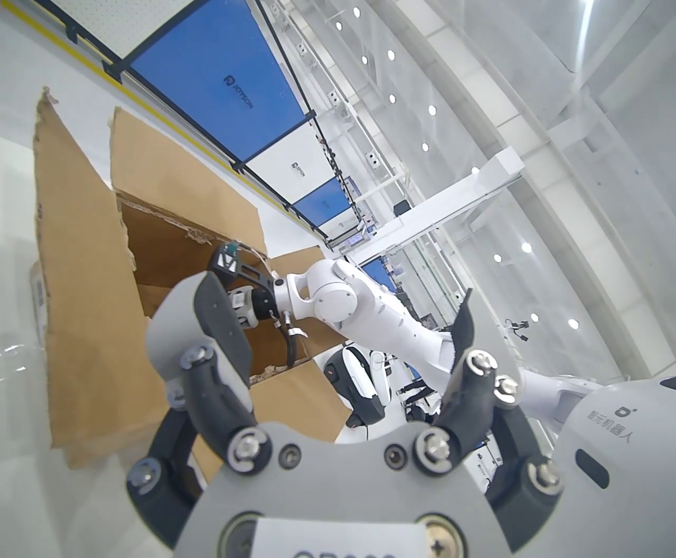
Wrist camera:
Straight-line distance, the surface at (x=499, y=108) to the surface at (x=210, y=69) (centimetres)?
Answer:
approx. 463.2 cm
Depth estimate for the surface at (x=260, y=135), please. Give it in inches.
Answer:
approx. 105.8 in
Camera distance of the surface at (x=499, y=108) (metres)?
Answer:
approx. 4.230 m
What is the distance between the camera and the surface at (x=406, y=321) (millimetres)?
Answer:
approx. 461 mm
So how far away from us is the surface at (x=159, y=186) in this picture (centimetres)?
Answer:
approx. 30.7 cm
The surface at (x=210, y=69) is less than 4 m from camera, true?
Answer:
yes
